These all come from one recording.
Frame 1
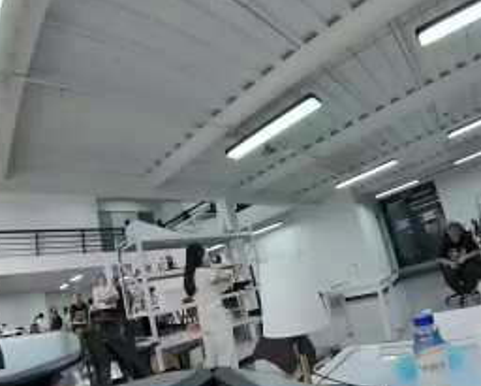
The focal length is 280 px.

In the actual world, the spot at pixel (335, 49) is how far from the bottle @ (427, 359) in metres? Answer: 2.37 metres
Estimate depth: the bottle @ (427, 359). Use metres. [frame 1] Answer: 0.46 metres
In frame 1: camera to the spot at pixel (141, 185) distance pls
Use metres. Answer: 3.88 metres
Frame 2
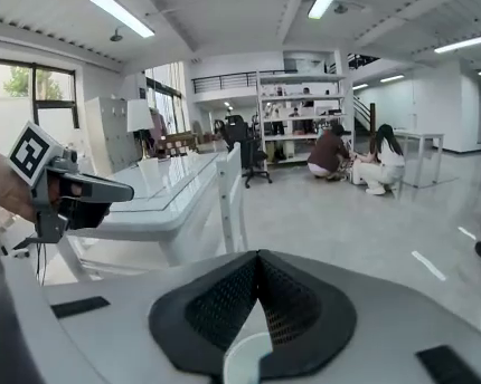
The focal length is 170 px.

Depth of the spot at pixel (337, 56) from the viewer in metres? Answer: 2.76 metres
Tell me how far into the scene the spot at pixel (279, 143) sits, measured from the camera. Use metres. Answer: 3.45 metres
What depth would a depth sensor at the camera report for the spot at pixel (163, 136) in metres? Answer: 4.60 metres
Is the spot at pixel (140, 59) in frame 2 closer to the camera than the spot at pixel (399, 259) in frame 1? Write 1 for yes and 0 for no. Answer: 1
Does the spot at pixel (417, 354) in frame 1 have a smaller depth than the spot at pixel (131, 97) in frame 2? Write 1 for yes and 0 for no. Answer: 1
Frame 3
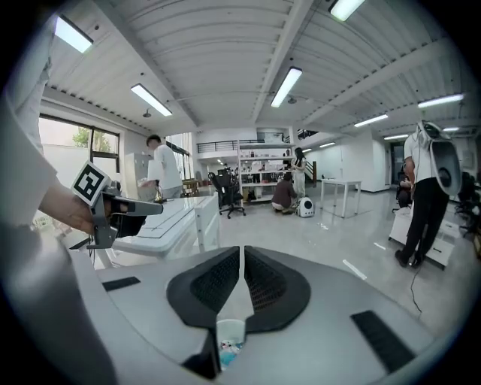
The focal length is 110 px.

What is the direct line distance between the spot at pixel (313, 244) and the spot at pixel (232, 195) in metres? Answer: 1.80 metres
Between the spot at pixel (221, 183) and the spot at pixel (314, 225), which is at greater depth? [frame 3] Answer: the spot at pixel (221, 183)
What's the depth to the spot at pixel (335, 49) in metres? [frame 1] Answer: 2.24 metres
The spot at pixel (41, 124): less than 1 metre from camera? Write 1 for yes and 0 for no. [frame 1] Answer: 0
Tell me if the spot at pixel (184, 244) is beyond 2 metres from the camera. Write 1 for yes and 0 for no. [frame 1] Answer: 1
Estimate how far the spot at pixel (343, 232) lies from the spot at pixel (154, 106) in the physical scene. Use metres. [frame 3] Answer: 4.17 metres
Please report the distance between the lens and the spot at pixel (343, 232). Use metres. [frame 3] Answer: 1.43 metres
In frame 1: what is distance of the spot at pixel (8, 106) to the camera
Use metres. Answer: 1.69 metres
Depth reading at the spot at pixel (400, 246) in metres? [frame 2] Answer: 0.97 metres
